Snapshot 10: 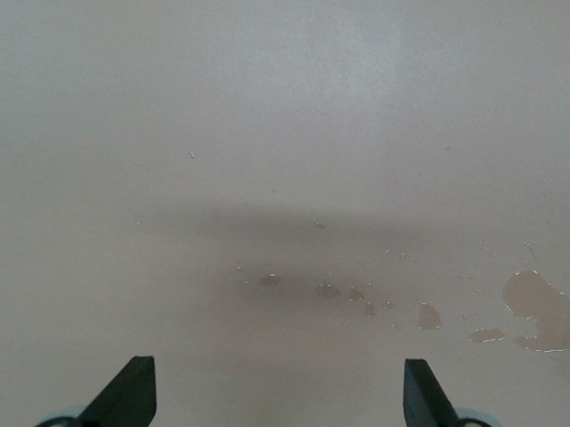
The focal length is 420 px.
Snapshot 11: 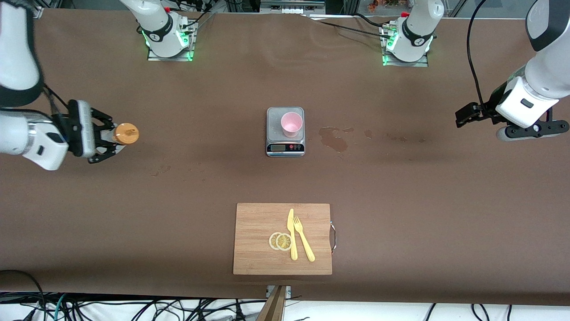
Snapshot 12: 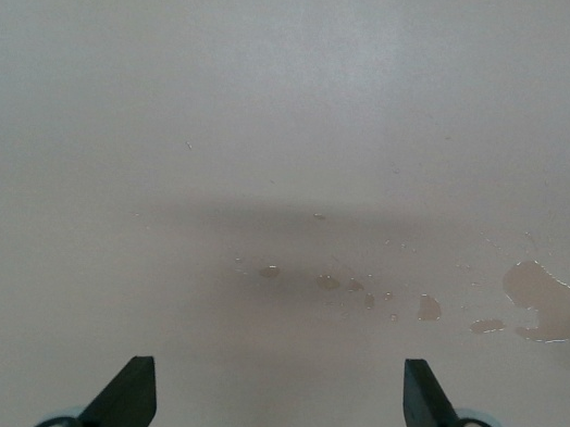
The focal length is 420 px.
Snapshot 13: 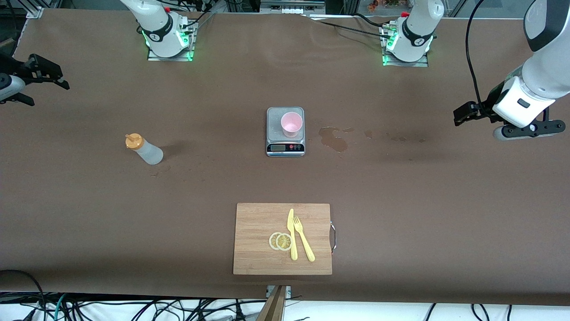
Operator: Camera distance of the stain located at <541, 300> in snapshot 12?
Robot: 51.6 centimetres.
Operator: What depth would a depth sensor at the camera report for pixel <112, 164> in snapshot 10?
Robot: 53.0 centimetres.
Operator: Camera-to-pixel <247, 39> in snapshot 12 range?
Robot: 48.2 centimetres.
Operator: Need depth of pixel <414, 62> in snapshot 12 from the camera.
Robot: 47.0 centimetres.
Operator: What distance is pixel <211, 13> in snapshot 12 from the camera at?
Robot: 47.9 centimetres.
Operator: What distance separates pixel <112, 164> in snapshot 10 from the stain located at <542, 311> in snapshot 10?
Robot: 57.2 centimetres.
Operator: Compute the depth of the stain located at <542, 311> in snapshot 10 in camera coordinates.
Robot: 52.0 centimetres.
